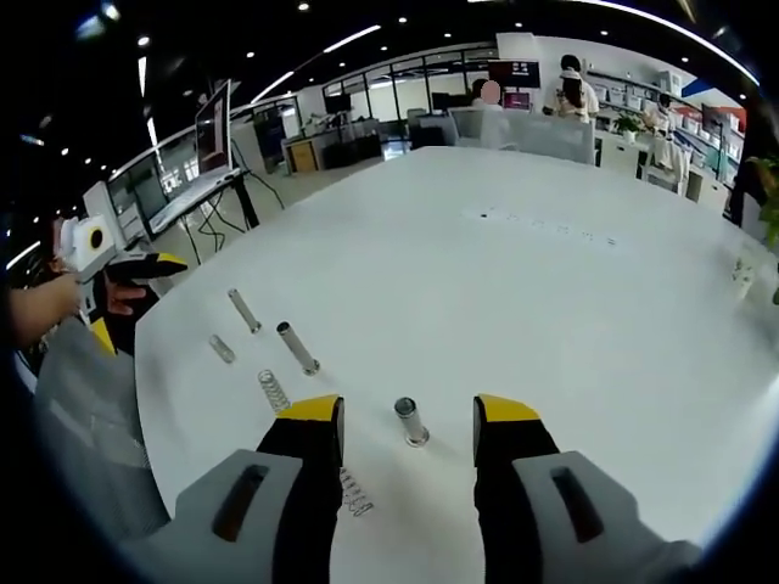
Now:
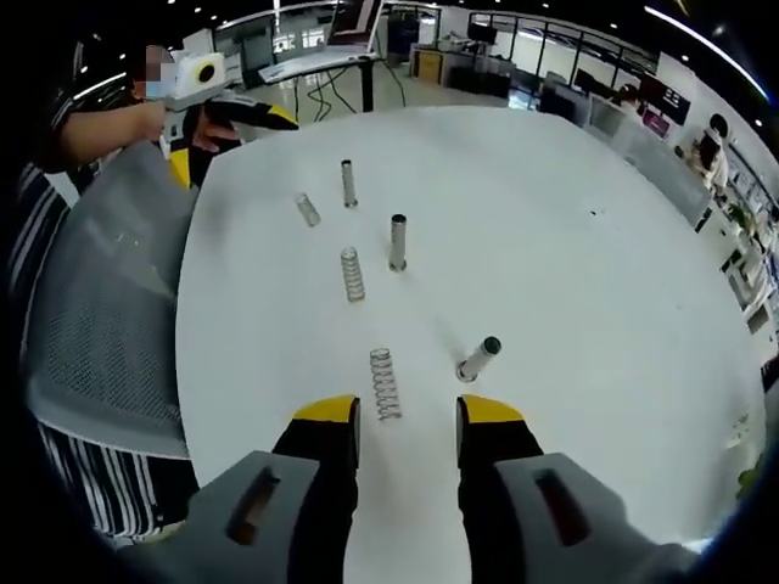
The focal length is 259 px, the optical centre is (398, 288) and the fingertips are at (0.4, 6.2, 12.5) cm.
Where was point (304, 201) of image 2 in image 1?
[217, 341]
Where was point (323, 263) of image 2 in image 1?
[248, 395]
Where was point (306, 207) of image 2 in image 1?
[219, 347]
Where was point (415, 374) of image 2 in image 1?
[369, 455]
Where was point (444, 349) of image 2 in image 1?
[389, 426]
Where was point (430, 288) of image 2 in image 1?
[345, 377]
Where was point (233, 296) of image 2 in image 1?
[191, 451]
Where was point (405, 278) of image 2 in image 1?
[322, 376]
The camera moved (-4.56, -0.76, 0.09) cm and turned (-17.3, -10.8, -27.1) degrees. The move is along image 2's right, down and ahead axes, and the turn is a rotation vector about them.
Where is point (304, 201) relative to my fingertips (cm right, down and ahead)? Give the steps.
In image 1: (217, 341)
Lens distortion: too large to triangulate
Depth ~ 28.3 cm
Right of the camera ~ -11.3 cm
Down from the camera ~ -10.5 cm
Offset = (right, down, depth) - fingertips = (-11.3, -10.5, 28.3) - (0.4, 6.2, 12.5) = (-11.7, -16.7, 15.8) cm
Between the fingers? no
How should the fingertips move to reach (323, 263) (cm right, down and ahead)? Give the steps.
In image 1: (248, 395)
Lens distortion: too large to triangulate
Depth ~ 24.0 cm
Right of the camera ~ -7.3 cm
Down from the camera ~ -2.4 cm
Offset = (right, down, depth) - fingertips = (-7.3, -2.4, 24.0) - (0.4, 6.2, 12.5) = (-7.7, -8.6, 11.5) cm
Between the fingers? no
